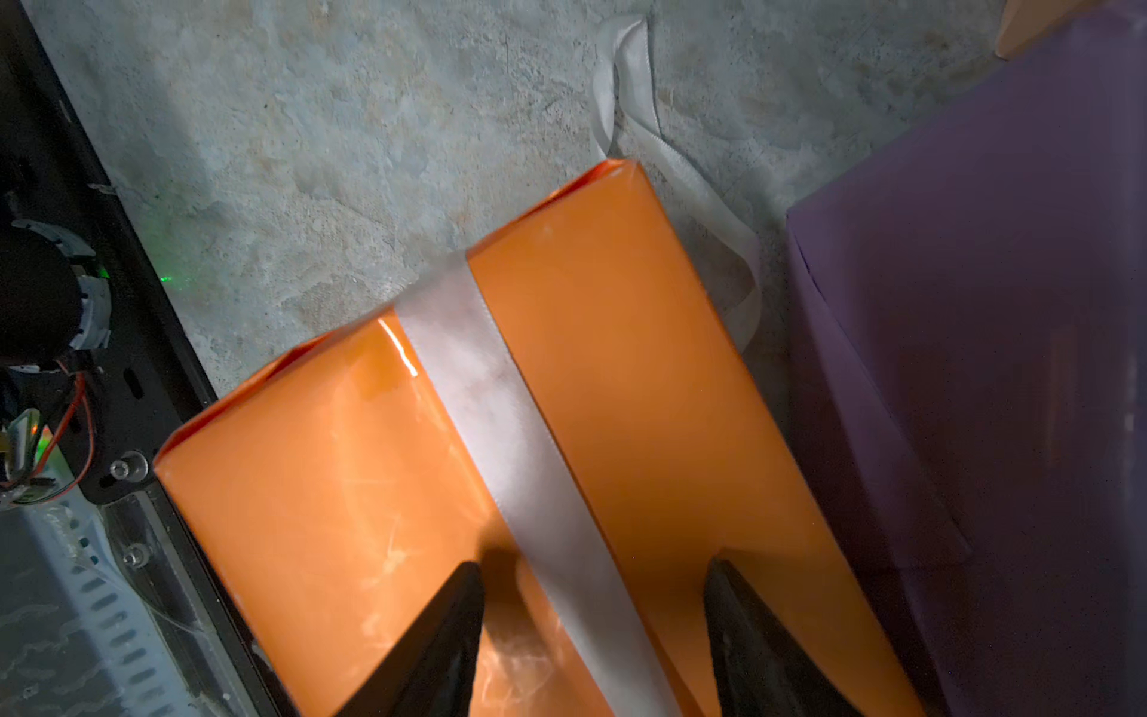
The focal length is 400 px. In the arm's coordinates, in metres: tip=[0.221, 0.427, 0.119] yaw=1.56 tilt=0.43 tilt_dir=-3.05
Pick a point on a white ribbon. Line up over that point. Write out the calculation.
White ribbon: at (496, 422)
Going straight down, the gripper lands at: (586, 583)
Error right in the image ≈ -0.021 m
Error up in the image ≈ 0.036 m
Image right, in the arm's axes = (cos(yaw), sin(yaw)) = (cos(1.56), sin(1.56)) = (0.011, 1.000)
Image up, in the arm's axes = (-sin(yaw), cos(yaw)) = (-1.000, 0.011)
Move = error right × image right + error up × image up = -0.021 × (0.011, 1.000) + 0.036 × (-1.000, 0.011) = (-0.036, -0.021) m
Goal = tip + move = (0.221, 0.427) + (-0.036, -0.021) = (0.185, 0.406) m
Length of the move = √((-0.036)² + (-0.021)²) = 0.042 m
Lined up already (within 0.02 m)? 0.042 ≥ 0.02, so no
